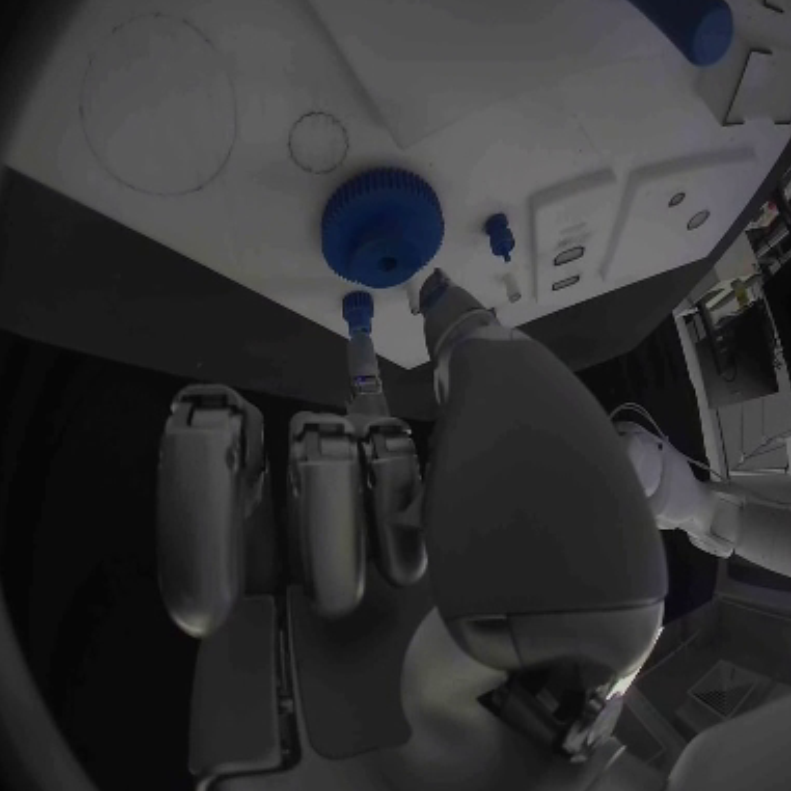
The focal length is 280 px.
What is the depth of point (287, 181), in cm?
9.5
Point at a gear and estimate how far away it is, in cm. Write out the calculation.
Location: (383, 225)
Edge pixels: (382, 167), (382, 287)
Size in the image = 287 − 167 = 120 px
Actual size ≈ 4.9 cm
Distance = focal length × actual size ÷ size in the image = 280 × 4.9 ÷ 120 = 11.4 cm
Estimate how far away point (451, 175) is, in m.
0.12
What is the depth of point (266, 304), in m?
0.16
